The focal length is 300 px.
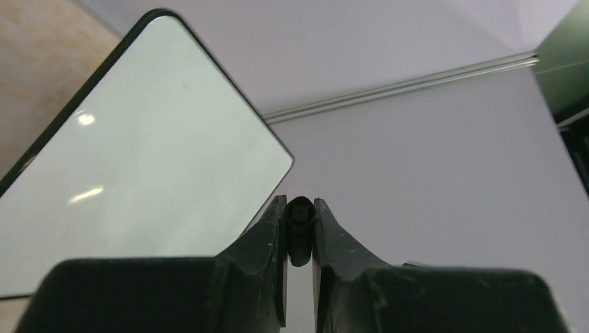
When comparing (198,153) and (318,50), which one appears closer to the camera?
(198,153)

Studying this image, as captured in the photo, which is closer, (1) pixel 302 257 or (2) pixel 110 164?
(1) pixel 302 257

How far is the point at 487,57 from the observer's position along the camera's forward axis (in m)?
0.884

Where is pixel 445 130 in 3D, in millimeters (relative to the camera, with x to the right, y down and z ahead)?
(442, -109, 904)

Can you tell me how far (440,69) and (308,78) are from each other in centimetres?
41.6

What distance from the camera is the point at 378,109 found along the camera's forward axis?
958mm

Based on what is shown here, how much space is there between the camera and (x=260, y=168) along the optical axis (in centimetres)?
52.1

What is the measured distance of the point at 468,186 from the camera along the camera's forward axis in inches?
33.81

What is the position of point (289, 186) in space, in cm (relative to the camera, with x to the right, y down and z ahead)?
(-3.0, 6.3, 96.2)

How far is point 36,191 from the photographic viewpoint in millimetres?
239

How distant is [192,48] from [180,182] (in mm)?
166

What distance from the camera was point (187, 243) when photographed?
0.463m

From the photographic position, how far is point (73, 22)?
1.419 feet

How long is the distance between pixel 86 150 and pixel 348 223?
752 millimetres

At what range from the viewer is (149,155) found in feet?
1.016

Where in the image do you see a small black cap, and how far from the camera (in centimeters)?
(300, 232), 11.7 centimeters

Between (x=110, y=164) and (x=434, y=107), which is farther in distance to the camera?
(x=434, y=107)

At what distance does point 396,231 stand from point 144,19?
2.673 ft
